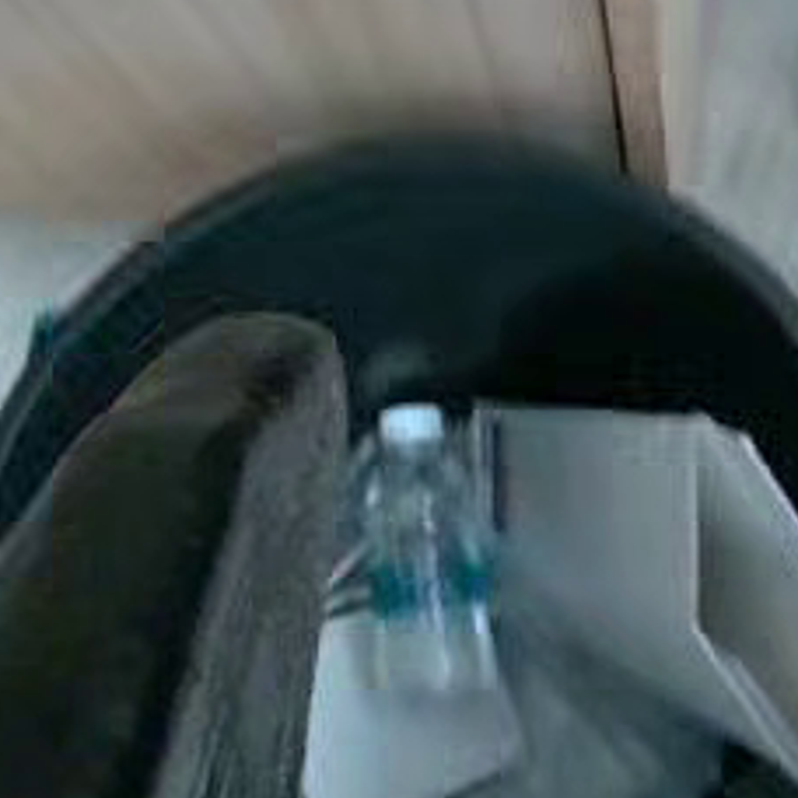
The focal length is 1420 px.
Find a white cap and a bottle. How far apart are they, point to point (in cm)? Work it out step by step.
White cap: pixel (411, 421), depth ≈ 63.2 cm
Bottle: pixel (425, 533), depth ≈ 62.0 cm
Offset in the image plane ≈ 4.8 cm
Depth offset = 63.2 - 62.0 = 1.2 cm
Distance = √(offset in the image plane² + depth offset²) = √(4.8² + 1.2²) = 4.9 cm
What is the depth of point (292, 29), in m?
0.46
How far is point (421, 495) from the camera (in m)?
0.63
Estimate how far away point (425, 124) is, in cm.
51.8
